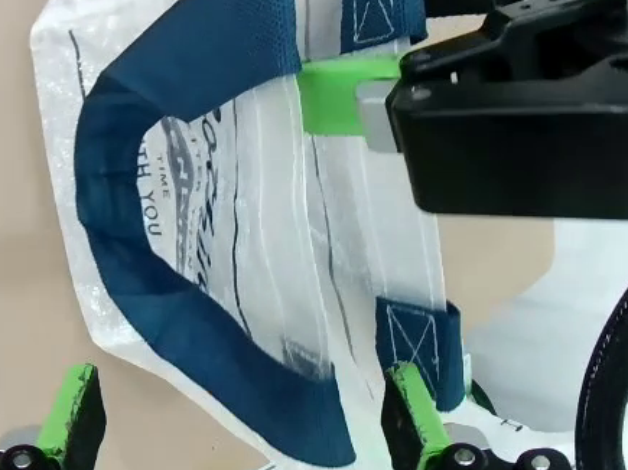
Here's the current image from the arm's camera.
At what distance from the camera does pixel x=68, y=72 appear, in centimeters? 32.1 centimeters
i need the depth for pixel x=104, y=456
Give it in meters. 0.381 meters
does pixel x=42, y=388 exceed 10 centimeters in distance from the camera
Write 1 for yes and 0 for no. 1
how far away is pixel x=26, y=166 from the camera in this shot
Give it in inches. 12.8 inches
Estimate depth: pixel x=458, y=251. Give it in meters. 0.612 meters
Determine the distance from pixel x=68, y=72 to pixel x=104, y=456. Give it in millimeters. 304 millimeters
